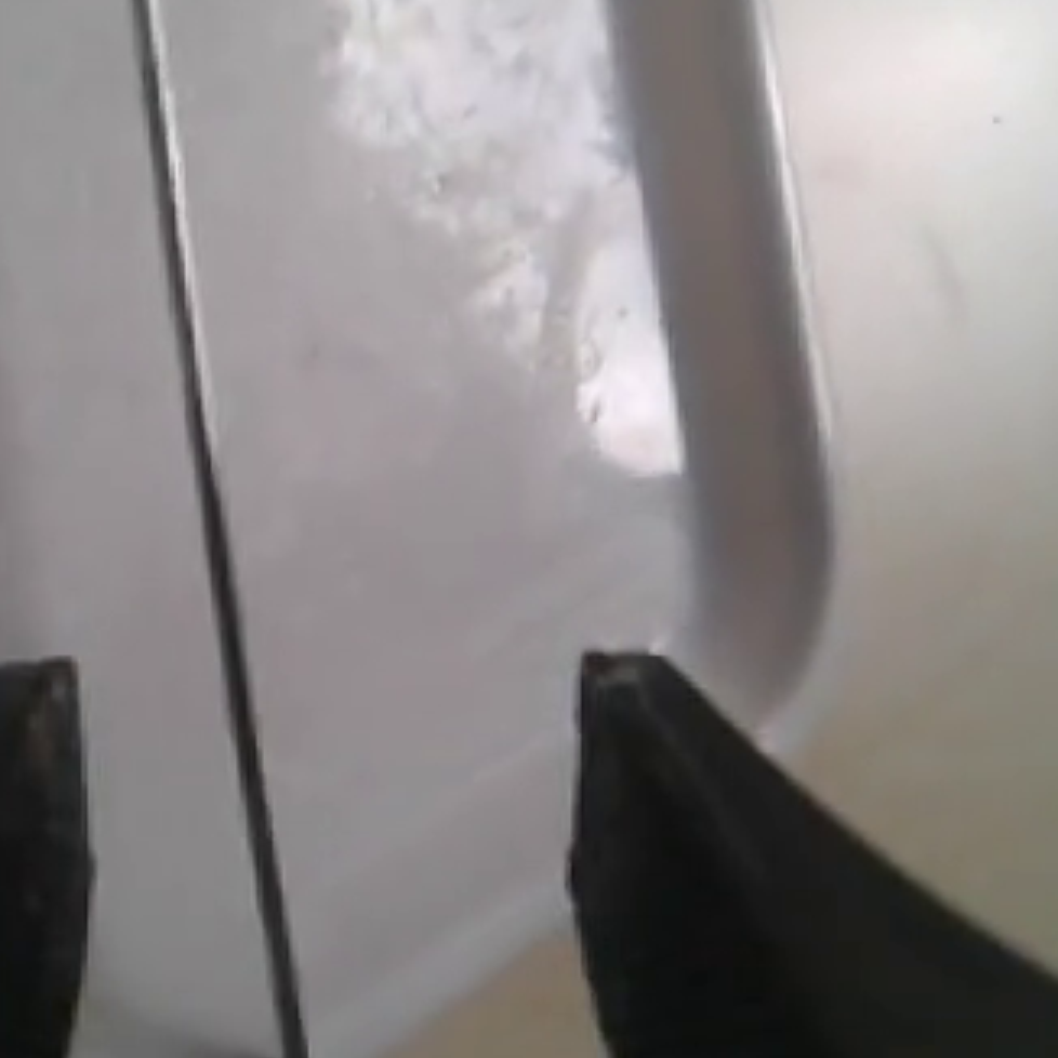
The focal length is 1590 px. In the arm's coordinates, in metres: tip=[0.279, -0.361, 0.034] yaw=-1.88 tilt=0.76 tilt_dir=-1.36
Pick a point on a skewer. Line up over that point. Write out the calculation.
Skewer: at (199, 459)
Where the gripper would land: (44, 680)
Gap right in the image ~ 0.019 m
Gap up in the image ~ 0.021 m
Image right, in the arm's axes = (cos(yaw), sin(yaw)) = (cos(-1.88), sin(-1.88)) = (-0.304, -0.953)
Image up, in the arm's axes = (-sin(yaw), cos(yaw)) = (0.953, -0.304)
Move = gap right * image right + gap up * image up = 0.019 * (-0.304, -0.953) + 0.021 * (0.953, -0.304) = (0.014, -0.024) m
New position = tip + move = (0.279, -0.361) + (0.014, -0.024) = (0.293, -0.385) m
Length of the move = sqrt(0.014**2 + (-0.024)**2) = 0.028 m
Already lined up (within 0.02 m)? 0.028 >= 0.02, so no
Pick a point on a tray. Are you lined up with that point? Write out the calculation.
Tray: at (712, 293)
Where the gripper would land: (44, 680)
Gap right in the image ~ 0.099 m
Gap up in the image ~ 0.039 m
Image right, in the arm's axes = (cos(yaw), sin(yaw)) = (cos(-1.88), sin(-1.88)) = (-0.304, -0.953)
Image up, in the arm's axes = (-sin(yaw), cos(yaw)) = (0.953, -0.304)
Move = gap right * image right + gap up * image up = 0.099 * (-0.304, -0.953) + 0.039 * (0.953, -0.304) = (0.007, -0.106) m
New position = tip + move = (0.279, -0.361) + (0.007, -0.106) = (0.286, -0.467) m
Length of the move = sqrt(0.007**2 + (-0.106)**2) = 0.106 m
Lined up (within 0.02 m)? 0.106 >= 0.02, so no
